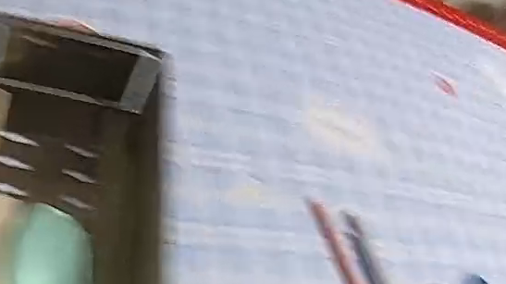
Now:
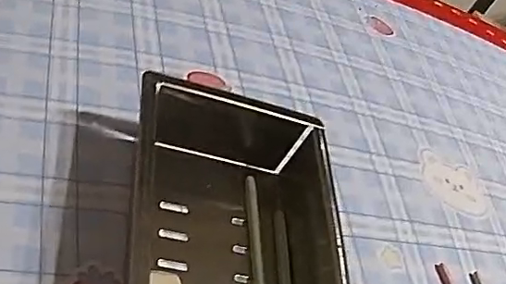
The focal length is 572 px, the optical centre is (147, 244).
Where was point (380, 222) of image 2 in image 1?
[246, 158]
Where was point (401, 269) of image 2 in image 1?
[264, 204]
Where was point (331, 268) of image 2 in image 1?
[158, 193]
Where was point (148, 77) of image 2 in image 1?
out of view
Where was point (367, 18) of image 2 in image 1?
out of view
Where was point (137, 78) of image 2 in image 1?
hidden
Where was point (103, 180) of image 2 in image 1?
out of view
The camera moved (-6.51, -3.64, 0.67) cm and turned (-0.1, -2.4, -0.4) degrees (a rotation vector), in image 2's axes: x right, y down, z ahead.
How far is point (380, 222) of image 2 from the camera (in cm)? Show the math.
Match in image 1: (246, 158)
Lens distortion: too large to triangulate
Estimated depth: about 31.6 cm
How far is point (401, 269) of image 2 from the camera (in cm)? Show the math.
Match in image 1: (264, 204)
Lens distortion: too large to triangulate
Estimated depth: about 30.3 cm
